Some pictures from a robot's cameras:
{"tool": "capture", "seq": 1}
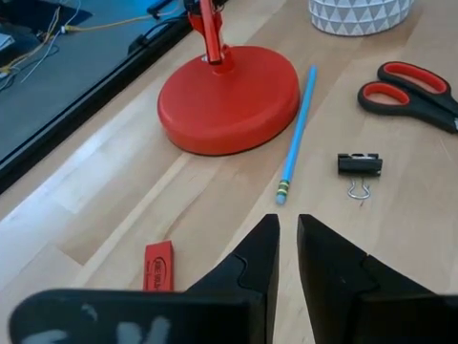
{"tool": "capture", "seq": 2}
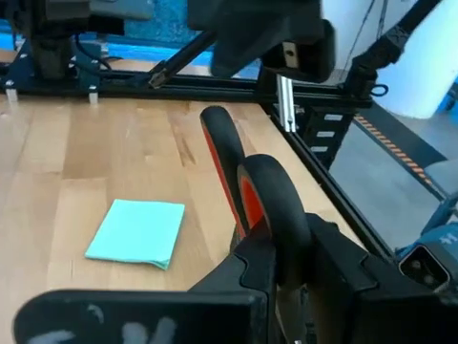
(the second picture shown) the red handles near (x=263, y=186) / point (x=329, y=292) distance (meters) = 0.033
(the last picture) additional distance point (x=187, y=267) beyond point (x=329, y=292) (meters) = 0.226
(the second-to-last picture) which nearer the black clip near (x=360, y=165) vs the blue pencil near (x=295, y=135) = black clip
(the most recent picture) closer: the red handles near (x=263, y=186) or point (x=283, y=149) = red handles near (x=263, y=186)
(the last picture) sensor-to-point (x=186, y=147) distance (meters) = 0.449
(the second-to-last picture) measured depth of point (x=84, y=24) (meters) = 2.891
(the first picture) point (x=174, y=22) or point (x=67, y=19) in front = point (x=174, y=22)
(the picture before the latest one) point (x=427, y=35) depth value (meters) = 0.336
